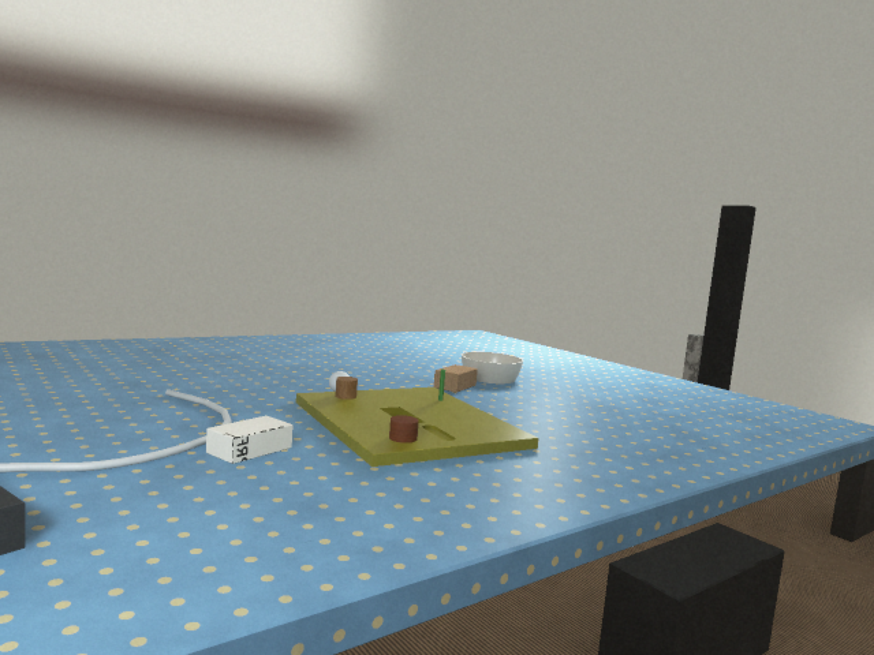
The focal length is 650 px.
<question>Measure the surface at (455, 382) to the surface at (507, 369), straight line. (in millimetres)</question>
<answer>98</answer>
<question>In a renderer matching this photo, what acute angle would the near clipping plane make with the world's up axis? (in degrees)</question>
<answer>8</answer>
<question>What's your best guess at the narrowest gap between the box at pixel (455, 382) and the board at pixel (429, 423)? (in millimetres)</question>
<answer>35</answer>
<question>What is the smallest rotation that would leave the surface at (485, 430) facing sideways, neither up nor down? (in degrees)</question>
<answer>90</answer>
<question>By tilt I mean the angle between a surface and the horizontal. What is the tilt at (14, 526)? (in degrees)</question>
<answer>90</answer>
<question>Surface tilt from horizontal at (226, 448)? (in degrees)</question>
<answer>90</answer>
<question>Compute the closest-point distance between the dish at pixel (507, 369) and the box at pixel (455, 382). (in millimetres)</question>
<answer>19</answer>
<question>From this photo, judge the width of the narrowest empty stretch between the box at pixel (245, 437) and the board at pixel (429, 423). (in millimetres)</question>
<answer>48</answer>
